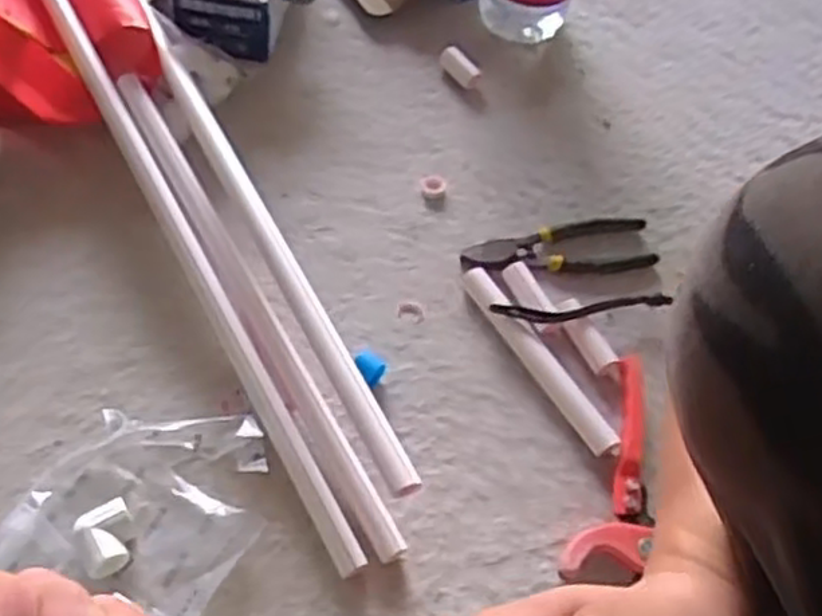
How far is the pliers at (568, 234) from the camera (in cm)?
74.4
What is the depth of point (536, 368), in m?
0.670
